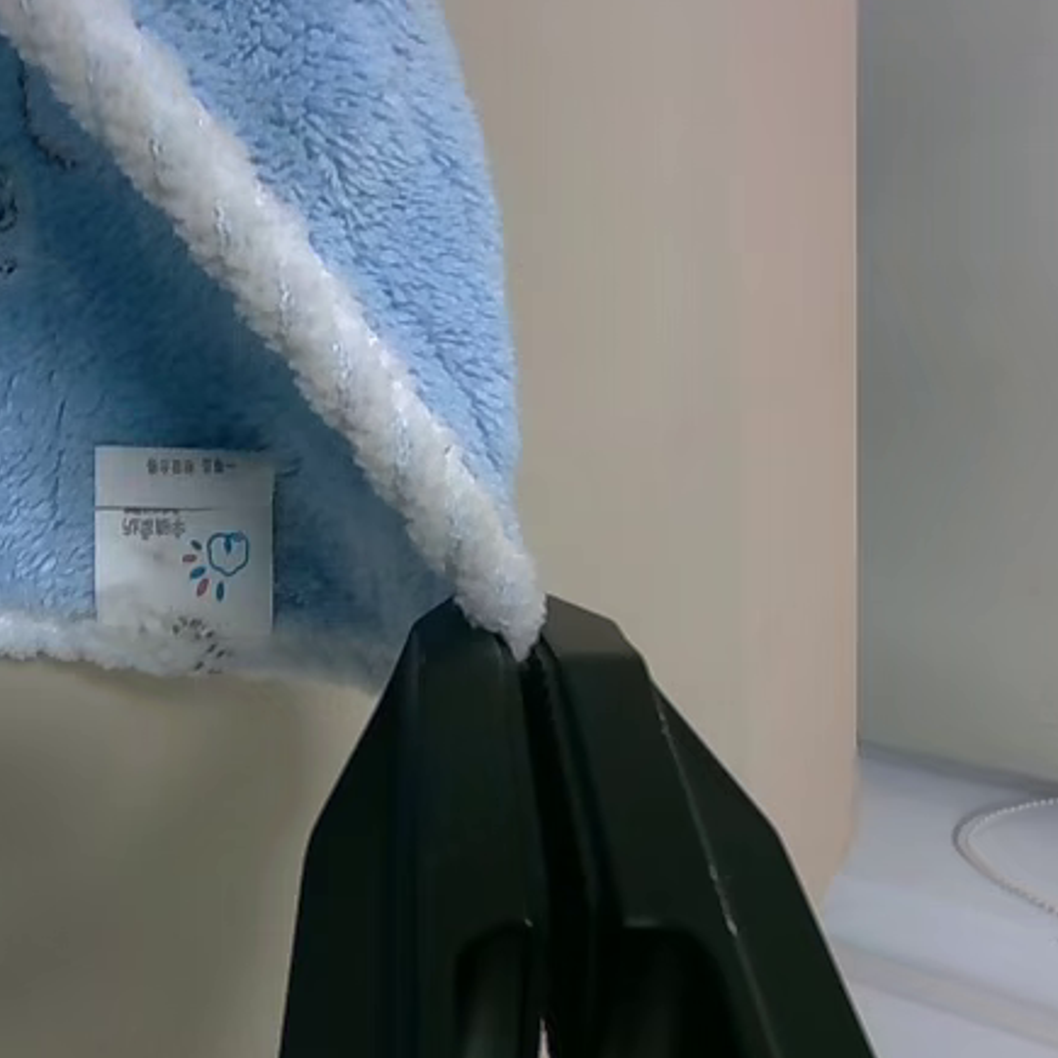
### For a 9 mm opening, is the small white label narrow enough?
no

